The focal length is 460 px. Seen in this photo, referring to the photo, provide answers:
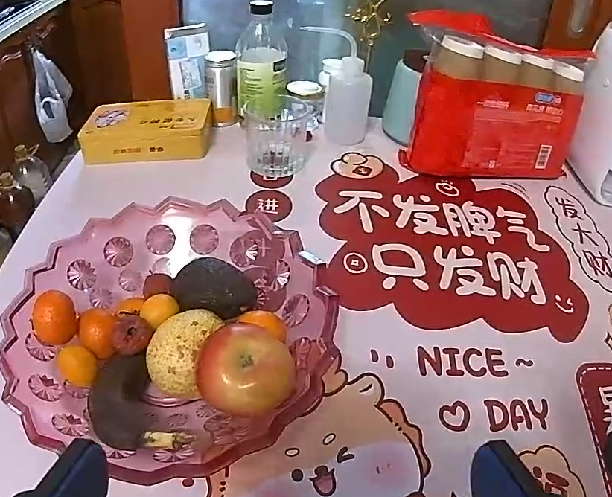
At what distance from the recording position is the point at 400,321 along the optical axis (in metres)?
0.434

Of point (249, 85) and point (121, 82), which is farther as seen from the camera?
point (121, 82)

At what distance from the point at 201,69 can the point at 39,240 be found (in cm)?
36.7

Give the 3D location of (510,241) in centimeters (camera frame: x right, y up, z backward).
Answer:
(25.9, 1.6, -54.2)

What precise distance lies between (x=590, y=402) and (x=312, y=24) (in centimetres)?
65.2

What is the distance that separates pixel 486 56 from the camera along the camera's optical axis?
52.8 centimetres

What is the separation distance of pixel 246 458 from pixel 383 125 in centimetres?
55.1

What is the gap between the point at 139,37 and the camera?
649 millimetres

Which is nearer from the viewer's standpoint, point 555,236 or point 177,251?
point 177,251

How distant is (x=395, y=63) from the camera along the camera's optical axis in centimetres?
70.4

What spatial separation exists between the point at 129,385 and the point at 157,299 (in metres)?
0.077

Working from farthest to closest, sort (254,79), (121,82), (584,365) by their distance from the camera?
(121,82) > (254,79) > (584,365)

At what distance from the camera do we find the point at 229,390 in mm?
276

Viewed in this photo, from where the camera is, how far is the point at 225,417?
32.4 cm

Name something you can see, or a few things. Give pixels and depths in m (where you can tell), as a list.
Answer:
- speckled yellow pear [177, 350]: 0.313 m
- tall bottle [260, 62]: 0.602 m
- red apple [246, 368]: 0.282 m
- yellow tin [144, 133]: 0.585 m
- pink glass fruit bowl [109, 252]
- dark avocado [213, 284]: 0.365 m

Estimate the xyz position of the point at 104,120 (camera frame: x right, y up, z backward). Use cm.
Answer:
(-28.5, 19.3, -60.1)

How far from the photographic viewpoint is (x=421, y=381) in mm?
385

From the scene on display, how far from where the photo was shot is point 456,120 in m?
0.565
